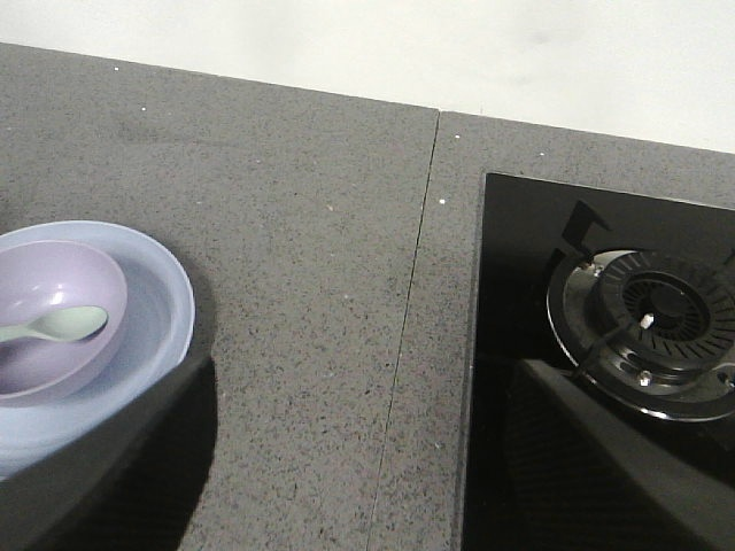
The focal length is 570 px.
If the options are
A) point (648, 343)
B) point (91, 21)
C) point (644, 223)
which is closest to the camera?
point (648, 343)

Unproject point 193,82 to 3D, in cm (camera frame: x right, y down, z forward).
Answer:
(-21.2, -21.4, 69.6)

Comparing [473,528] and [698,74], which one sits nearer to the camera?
[473,528]

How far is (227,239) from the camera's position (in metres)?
0.524

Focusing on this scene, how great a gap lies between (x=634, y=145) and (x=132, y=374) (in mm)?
566

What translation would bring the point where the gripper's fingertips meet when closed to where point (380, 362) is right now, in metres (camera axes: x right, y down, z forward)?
(0.010, 0.051, 0.321)

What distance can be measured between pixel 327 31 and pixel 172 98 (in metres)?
0.198

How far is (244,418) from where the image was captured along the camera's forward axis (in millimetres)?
408

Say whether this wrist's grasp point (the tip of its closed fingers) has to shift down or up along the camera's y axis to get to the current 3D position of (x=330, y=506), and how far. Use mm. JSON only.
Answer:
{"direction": "down", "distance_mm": 131}

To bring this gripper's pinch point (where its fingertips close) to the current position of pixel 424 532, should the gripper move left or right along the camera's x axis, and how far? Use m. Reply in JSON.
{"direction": "right", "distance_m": 0.035}

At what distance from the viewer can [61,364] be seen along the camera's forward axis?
0.430 metres

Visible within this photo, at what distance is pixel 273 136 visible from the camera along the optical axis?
629mm

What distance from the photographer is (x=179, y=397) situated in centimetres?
9.6

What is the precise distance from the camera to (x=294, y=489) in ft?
1.236

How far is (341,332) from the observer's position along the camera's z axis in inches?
18.05

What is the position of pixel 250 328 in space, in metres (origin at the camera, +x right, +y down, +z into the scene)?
(-0.094, 0.057, 0.459)

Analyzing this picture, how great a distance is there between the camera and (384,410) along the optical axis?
41.5 cm

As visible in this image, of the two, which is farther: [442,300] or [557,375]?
[442,300]

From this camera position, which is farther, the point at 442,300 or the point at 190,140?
the point at 190,140

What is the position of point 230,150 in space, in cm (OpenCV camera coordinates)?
(-14.7, -11.4, 60.9)

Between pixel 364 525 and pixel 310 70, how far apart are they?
1.664ft

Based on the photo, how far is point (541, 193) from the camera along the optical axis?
1.911ft

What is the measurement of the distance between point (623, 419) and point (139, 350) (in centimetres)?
36.7

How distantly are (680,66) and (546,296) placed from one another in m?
0.305

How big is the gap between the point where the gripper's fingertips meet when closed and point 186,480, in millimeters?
39

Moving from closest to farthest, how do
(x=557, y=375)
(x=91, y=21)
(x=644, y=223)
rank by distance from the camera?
(x=557, y=375)
(x=644, y=223)
(x=91, y=21)
